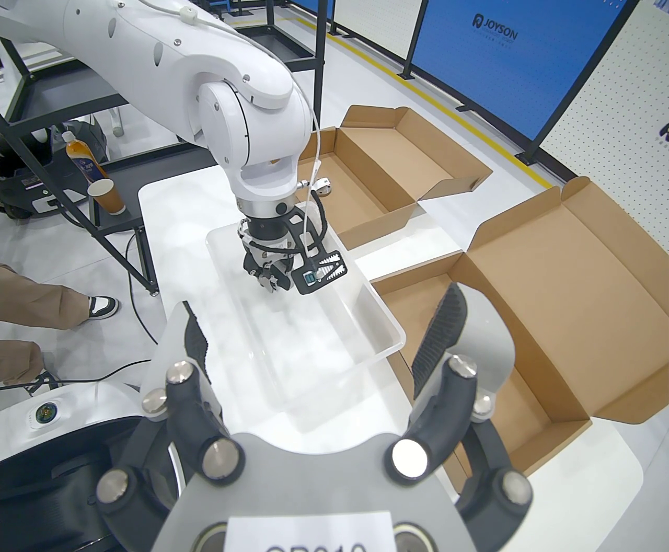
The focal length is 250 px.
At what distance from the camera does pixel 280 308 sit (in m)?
0.44

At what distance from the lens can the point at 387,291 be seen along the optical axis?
1.512 feet

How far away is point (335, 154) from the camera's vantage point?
67.5cm

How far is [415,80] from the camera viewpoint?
88.29 inches

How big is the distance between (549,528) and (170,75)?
0.69 m

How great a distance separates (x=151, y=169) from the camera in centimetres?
96.8

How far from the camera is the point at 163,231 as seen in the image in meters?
0.51

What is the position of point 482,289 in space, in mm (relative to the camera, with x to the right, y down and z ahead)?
(283, 24, 438)

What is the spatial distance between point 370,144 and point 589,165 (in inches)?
68.41

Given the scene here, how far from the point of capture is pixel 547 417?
1.233 feet

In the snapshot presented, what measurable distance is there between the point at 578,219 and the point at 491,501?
0.59 metres

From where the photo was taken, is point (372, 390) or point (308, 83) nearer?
point (372, 390)

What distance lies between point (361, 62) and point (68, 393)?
3172mm

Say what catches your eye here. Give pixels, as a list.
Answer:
- clear tray (388,318)

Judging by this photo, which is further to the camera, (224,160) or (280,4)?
(280,4)

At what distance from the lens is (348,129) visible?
2.100 ft

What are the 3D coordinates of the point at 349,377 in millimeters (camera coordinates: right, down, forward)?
(40, 159, 393)

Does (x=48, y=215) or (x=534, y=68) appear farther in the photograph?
(x=534, y=68)
